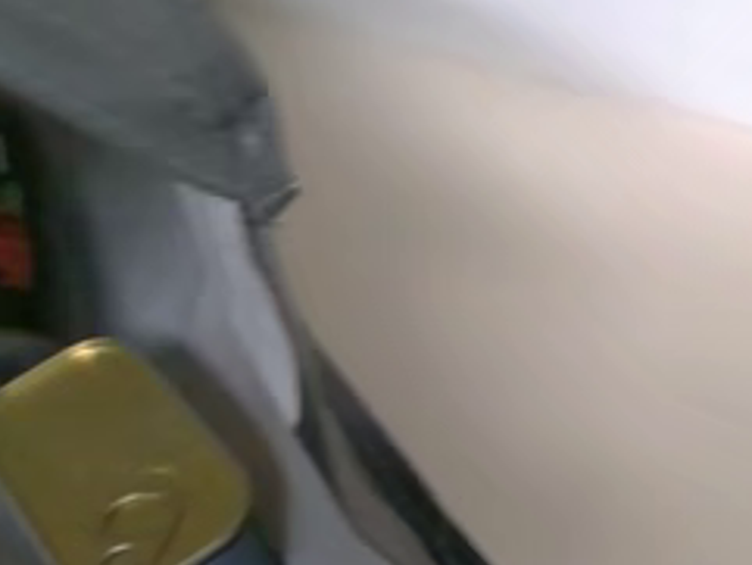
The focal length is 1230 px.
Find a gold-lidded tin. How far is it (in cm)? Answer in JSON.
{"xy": [126, 491], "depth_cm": 35.1}
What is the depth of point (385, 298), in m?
0.439
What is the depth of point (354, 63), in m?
0.509
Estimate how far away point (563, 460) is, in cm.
39.3
